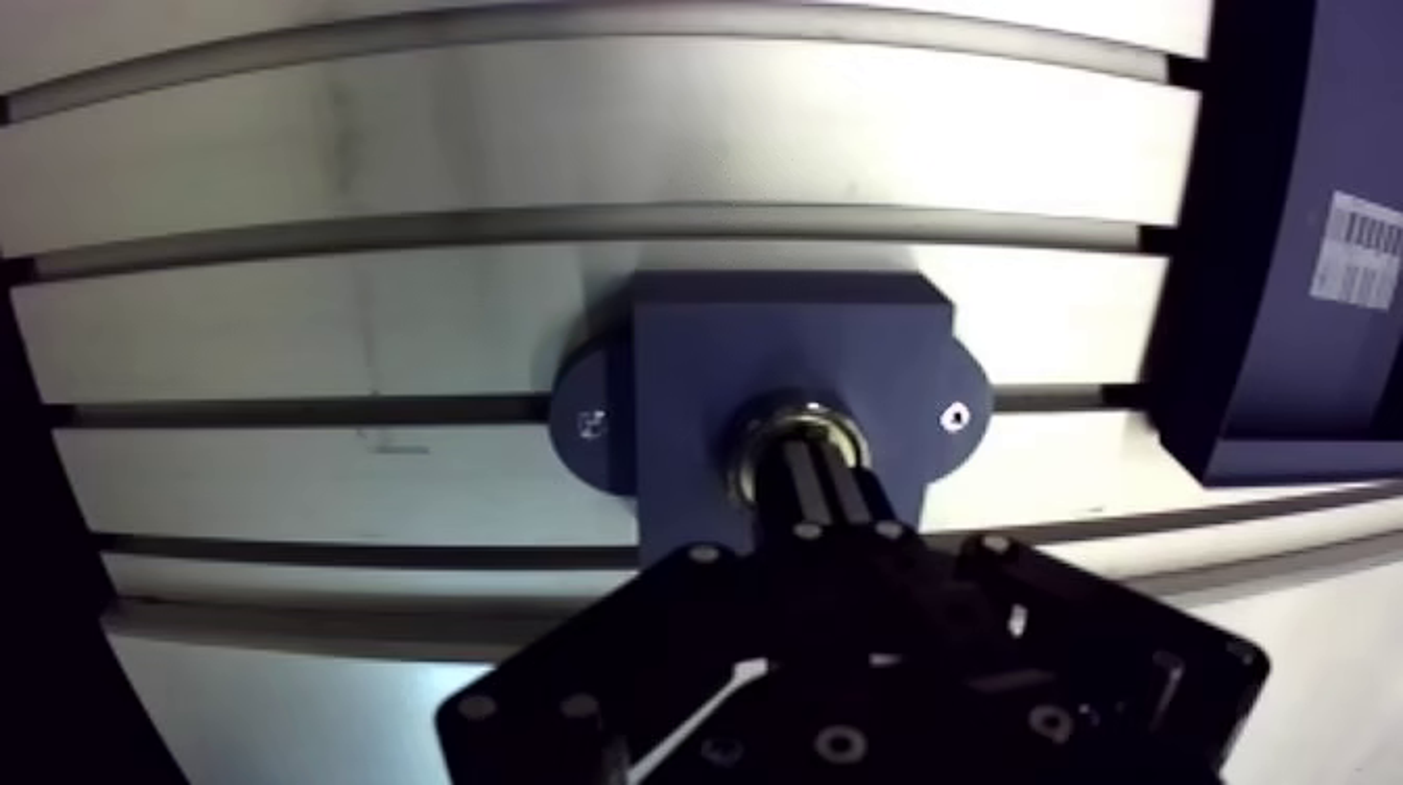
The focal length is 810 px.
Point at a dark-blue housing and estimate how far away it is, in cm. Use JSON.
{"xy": [710, 345], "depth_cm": 17.9}
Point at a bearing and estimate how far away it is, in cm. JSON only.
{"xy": [800, 414], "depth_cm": 18.0}
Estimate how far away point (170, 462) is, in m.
0.214
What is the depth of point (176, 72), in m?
0.170
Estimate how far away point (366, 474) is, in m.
0.218
